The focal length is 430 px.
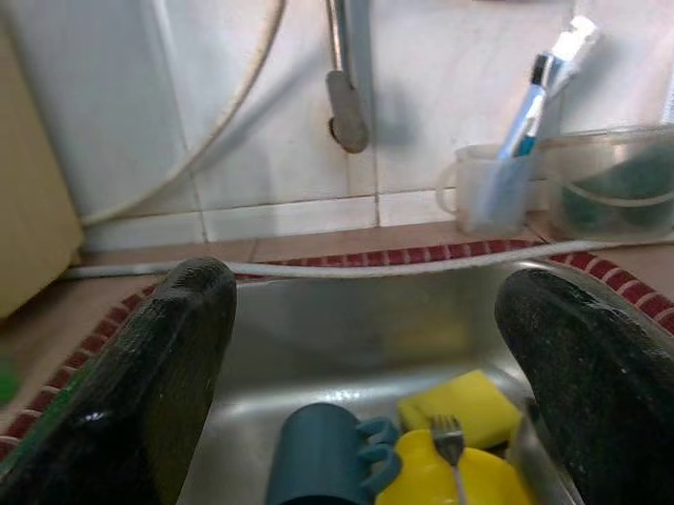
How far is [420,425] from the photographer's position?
0.378 meters

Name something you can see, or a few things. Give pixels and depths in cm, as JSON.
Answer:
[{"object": "blue cup", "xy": [317, 458], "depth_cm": 30.5}, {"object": "fork", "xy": [452, 443], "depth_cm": 31.6}, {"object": "yellow bowl", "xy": [448, 485], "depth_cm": 29.0}]

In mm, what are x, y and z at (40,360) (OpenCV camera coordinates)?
(-209, 77, 293)

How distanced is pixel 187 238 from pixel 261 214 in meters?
0.087

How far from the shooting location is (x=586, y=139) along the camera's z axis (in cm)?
36.3

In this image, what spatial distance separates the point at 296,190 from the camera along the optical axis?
1.480ft

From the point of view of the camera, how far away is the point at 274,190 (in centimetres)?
45.0

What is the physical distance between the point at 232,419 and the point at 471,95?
0.396m

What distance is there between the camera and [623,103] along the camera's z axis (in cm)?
42.6

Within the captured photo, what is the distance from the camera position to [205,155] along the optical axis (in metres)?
0.432

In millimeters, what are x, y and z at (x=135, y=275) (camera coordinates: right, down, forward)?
(-197, 24, 405)

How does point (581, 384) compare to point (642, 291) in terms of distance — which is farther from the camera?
point (642, 291)

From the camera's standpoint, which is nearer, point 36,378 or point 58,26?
point 36,378

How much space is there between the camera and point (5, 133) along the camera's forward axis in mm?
337

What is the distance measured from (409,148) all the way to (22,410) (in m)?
0.378

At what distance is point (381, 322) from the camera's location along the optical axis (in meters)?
0.411

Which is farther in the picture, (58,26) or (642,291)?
(58,26)

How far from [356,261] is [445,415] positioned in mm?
163
